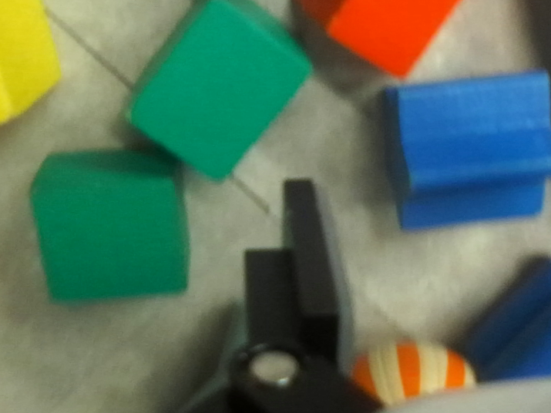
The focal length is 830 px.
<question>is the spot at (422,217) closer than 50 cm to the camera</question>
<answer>yes</answer>
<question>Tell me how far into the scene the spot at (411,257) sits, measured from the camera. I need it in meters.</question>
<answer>0.268 m</answer>
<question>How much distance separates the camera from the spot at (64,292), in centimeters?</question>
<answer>23.6 cm</answer>
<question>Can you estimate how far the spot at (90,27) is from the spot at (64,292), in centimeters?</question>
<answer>7.5 cm</answer>
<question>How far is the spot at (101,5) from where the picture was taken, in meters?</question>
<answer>0.229 m</answer>
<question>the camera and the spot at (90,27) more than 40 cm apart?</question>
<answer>no</answer>
